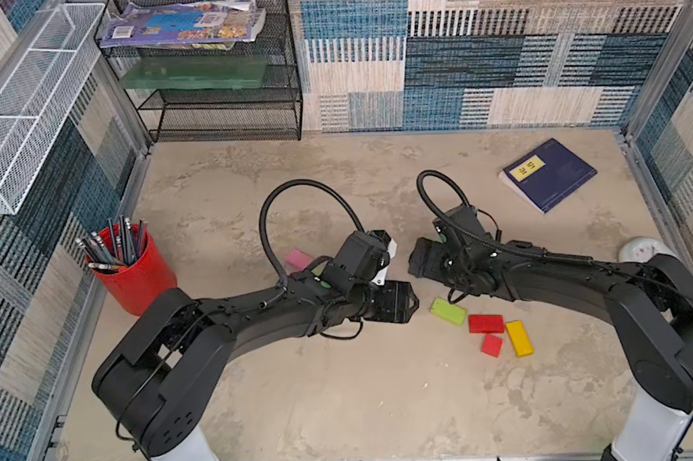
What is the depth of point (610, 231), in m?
1.06
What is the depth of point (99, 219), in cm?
106.9
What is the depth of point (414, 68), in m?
1.14
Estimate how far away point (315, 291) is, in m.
0.69
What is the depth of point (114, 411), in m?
0.47
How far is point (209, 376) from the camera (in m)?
0.47
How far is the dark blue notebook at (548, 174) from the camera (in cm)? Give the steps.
Endpoints: (530, 151), (567, 197)
True span ≈ 13.2 cm
Span in pixels = √((567 − 530)² + (197 − 151)²) = 59 px
Focal length ≈ 510 px
Distance = focal length × true span / span in pixels = 510 × 13.2 / 59 = 114.1 cm
